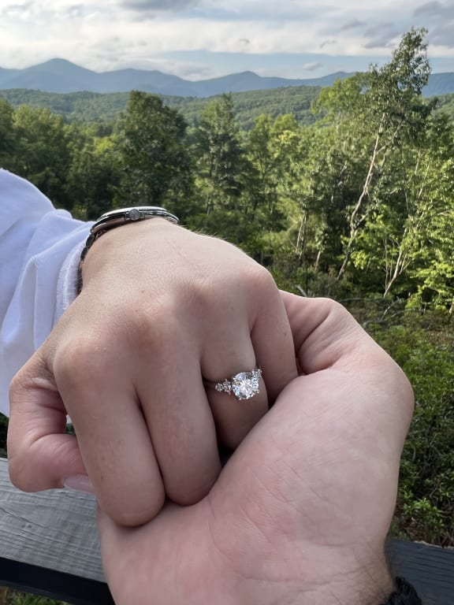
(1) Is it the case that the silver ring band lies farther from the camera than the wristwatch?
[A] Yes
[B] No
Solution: B
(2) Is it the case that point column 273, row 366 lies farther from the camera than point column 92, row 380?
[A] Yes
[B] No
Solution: A
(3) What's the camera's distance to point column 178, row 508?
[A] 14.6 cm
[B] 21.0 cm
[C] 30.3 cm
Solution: B
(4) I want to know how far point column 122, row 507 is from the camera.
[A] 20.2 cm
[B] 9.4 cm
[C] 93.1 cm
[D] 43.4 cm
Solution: A
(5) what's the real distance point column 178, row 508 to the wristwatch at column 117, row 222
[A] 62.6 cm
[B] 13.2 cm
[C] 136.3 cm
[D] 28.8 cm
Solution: B
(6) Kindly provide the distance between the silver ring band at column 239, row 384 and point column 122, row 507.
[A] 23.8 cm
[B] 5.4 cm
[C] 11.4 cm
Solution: B
